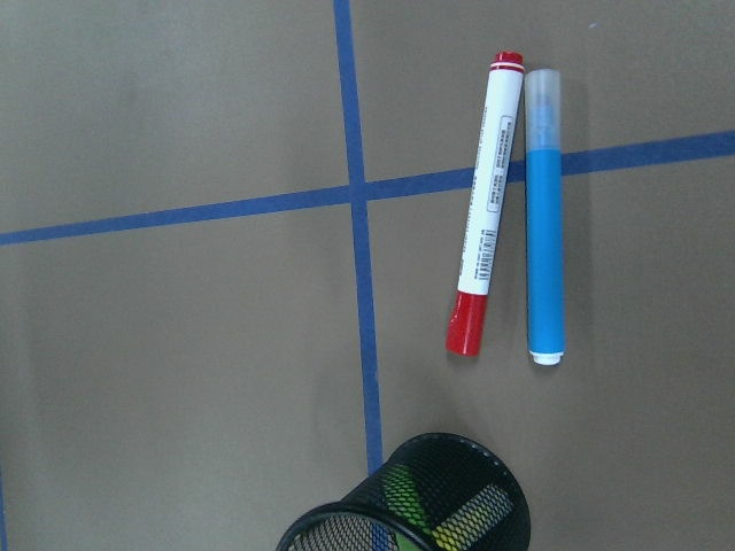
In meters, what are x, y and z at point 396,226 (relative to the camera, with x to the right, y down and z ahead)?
(0.016, -0.025, 0.285)

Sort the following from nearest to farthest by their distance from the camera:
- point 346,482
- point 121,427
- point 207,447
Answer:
point 346,482 → point 207,447 → point 121,427

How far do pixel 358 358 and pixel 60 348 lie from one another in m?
0.278

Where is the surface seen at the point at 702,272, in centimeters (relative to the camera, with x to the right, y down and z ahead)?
(14.0, 0.0, 22.1)

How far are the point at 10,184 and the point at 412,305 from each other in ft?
1.247

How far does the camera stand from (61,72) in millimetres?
410

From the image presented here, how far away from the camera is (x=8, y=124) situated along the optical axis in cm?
44.7

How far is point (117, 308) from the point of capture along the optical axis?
39.5cm

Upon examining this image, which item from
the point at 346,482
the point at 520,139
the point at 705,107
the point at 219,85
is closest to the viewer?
the point at 705,107

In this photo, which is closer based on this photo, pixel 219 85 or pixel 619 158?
pixel 619 158

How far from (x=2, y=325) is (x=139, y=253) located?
19.3 cm

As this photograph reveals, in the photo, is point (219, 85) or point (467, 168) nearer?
point (467, 168)

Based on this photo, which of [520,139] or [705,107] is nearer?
[705,107]

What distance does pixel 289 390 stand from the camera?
0.324 meters

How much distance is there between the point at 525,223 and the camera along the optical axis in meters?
0.254

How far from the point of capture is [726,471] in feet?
0.723

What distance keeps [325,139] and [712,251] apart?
0.652 ft

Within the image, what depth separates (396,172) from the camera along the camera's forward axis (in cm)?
28.3

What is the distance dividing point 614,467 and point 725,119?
0.514 ft

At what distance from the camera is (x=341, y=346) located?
305 mm

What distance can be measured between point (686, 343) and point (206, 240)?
277 millimetres

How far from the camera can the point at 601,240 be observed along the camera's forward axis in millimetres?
238

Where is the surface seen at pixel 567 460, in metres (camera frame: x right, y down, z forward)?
(0.095, 0.089, 0.250)
